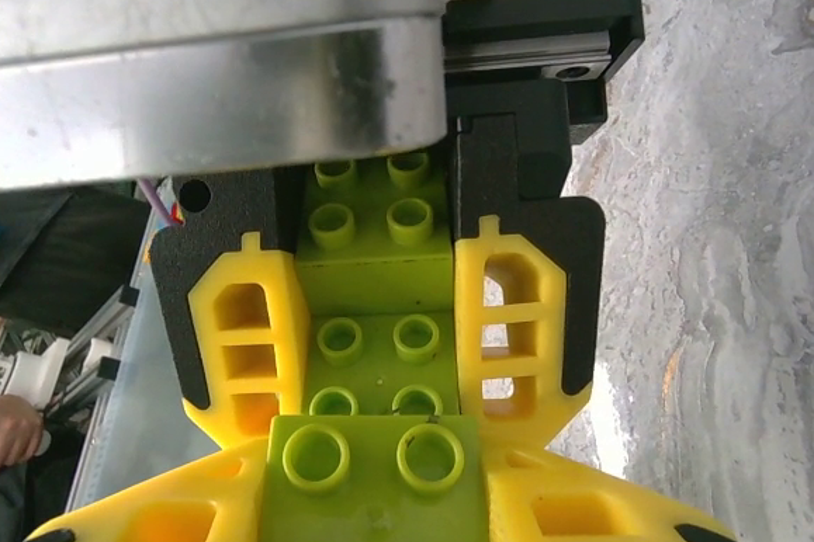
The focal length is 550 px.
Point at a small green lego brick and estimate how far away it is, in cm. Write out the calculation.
Position in the image: (387, 364)
Edges: (308, 363), (454, 363)
Apparent span = 454 - 308 = 146 px
Actual span ≈ 3.0 cm
Distance = focal length × actual span / apparent span = 550 × 3.0 / 146 = 11.3 cm
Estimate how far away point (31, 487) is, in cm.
92.7
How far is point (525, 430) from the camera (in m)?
0.108
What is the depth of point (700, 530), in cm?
6.1
